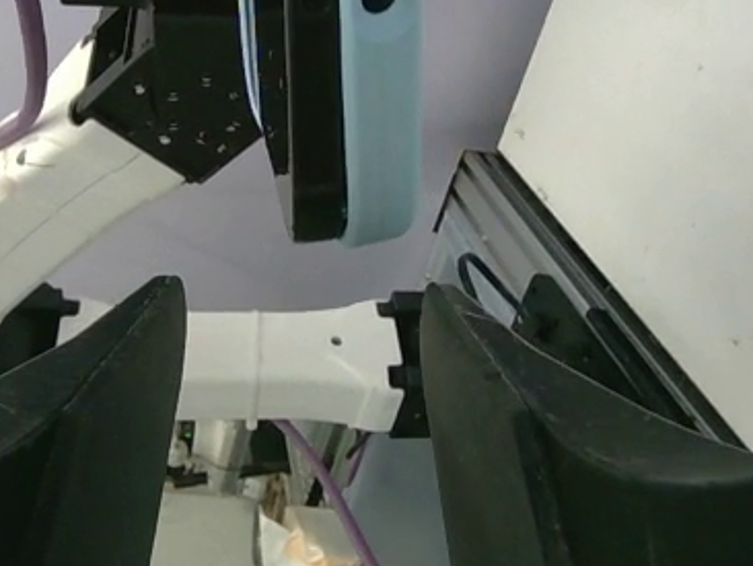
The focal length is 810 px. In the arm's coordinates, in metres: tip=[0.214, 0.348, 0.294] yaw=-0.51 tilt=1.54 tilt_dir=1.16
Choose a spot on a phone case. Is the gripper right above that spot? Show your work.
Phone case: at (379, 13)
Going straight down, the gripper lands: right of the picture
Offset right in the picture ≈ 0.062 m, after correcting for the viewing angle (in raw pixels, the point is left of the landing spot)
Offset up in the picture ≈ 0.008 m
Picture right, in the arm's axes = (cos(yaw), sin(yaw)) = (cos(-0.51), sin(-0.51)) = (0.873, -0.488)
Picture up, in the arm's axes = (-sin(yaw), cos(yaw)) = (0.488, 0.873)
Move = offset right * picture right + offset up * picture up = 0.062 * (0.873, -0.488) + 0.008 * (0.488, 0.873) = (0.058, -0.023) m
Goal = tip + move = (0.214, 0.348) + (0.058, -0.023) = (0.272, 0.325) m
Length of the move = sqrt(0.058^2 + (-0.023)^2) = 0.062 m
Lined up (within 0.02 m)? 0.062 >= 0.02, so no
